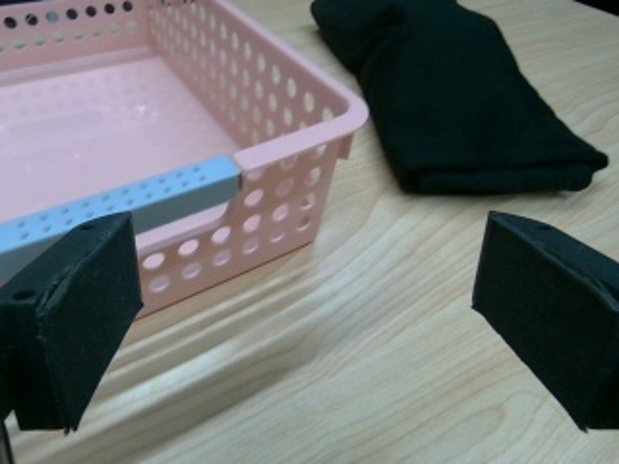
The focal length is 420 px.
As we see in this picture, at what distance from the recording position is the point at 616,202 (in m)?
0.294

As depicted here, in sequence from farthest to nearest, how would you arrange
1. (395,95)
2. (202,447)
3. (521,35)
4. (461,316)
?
1. (521,35)
2. (395,95)
3. (461,316)
4. (202,447)

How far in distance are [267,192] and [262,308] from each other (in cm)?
6.0

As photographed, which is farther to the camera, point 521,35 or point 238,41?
point 521,35

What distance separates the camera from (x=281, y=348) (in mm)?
190

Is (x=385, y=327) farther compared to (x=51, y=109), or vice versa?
(x=51, y=109)

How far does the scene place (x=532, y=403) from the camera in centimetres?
18.9

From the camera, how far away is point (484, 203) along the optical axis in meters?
0.276

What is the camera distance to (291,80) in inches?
8.17

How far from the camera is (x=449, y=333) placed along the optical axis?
8.19 inches

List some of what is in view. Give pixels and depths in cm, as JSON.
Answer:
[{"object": "black cloth", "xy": [463, 107], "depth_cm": 27.5}]

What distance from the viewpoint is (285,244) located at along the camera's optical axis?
217mm

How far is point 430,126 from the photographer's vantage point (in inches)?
10.61

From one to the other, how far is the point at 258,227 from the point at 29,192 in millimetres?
152

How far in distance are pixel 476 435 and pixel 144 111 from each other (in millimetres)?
289

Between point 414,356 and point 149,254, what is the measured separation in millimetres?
126

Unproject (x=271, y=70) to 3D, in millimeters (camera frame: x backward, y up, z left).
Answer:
(-219, 85, 20)

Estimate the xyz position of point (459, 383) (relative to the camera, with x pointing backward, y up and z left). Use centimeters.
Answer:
(-19.1, -6.7, -6.6)
